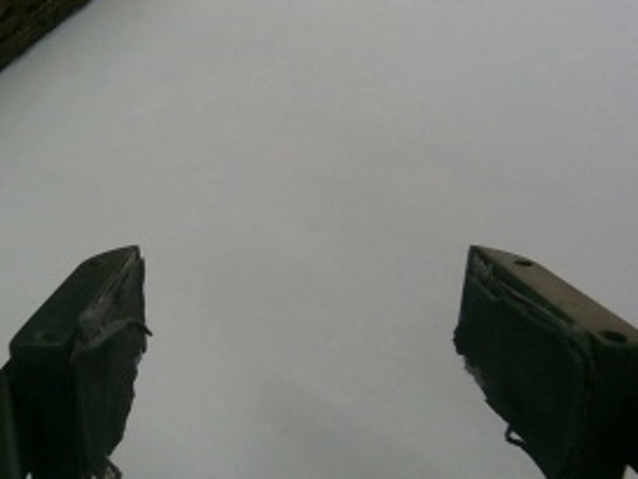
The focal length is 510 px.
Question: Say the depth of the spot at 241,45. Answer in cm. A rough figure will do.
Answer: Approximately 29 centimeters.

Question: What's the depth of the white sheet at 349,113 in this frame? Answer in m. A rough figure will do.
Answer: Estimated at 0.25 meters.

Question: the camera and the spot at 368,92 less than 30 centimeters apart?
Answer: yes

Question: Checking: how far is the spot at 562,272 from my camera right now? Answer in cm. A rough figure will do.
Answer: It's roughly 20 centimeters from the lens.

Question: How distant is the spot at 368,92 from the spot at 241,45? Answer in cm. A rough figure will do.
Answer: Close to 8 centimeters.

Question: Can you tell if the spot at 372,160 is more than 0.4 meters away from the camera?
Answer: no

